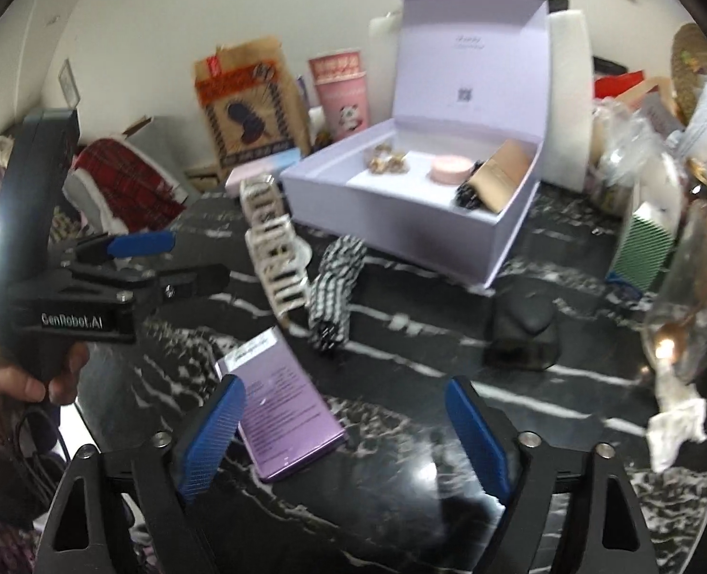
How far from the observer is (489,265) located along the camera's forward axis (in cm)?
19.5

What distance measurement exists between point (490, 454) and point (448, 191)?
0.976 feet

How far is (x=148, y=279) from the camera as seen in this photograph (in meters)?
0.107

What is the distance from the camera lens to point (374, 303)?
8.61 inches

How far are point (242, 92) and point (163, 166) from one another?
27.92 inches

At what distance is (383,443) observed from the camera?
0.474ft

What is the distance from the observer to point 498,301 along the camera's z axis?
16.7 centimetres

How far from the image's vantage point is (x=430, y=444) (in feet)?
0.456

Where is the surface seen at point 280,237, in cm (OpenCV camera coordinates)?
(-5.4, -3.7, 21.0)

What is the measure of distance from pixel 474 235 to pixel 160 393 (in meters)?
0.263

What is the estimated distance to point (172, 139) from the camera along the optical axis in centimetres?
97.2

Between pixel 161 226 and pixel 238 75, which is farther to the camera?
pixel 161 226

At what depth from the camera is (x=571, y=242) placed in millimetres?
230

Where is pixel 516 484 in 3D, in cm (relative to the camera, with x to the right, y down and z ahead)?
(4.4, 5.2, 5.7)

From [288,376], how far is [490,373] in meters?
0.123

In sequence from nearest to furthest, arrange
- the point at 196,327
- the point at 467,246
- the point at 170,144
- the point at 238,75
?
the point at 467,246 → the point at 196,327 → the point at 238,75 → the point at 170,144

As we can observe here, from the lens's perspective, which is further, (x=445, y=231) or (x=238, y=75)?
(x=238, y=75)

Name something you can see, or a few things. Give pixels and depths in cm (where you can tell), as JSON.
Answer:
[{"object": "spoon", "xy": [686, 305]}, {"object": "checked clip", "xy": [335, 285], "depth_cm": 19.6}, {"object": "purple card box", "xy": [279, 401], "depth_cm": 15.5}, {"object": "small black case", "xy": [523, 324], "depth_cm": 14.3}, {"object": "open lilac box", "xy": [399, 213], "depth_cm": 22.0}]
